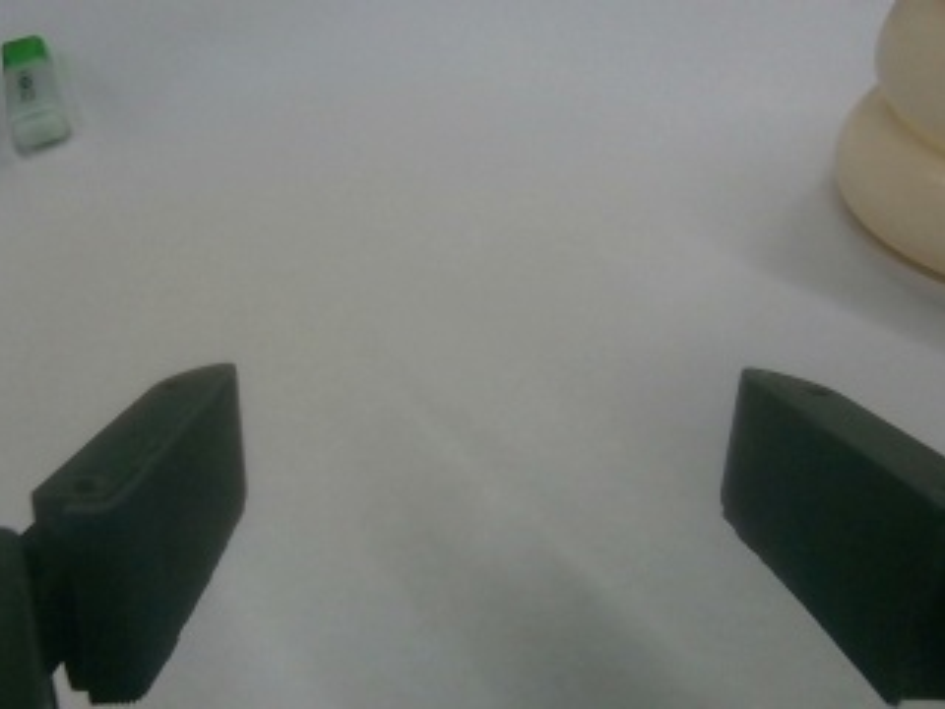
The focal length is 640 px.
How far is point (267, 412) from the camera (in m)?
0.179
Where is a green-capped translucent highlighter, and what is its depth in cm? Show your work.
Pixel: (36, 110)
Edges: (8, 99), (53, 86)
Span in the image = √((53 - 8)² + (99 - 86)²) = 47 px
Physical span ≈ 2.2 cm
Distance from the camera = focal length × physical span / span in the image = 640 × 2.2 / 47 = 30.0 cm
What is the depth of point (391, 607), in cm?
13.9
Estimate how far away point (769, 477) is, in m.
0.087
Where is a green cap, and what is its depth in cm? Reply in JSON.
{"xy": [22, 51], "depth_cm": 34.4}
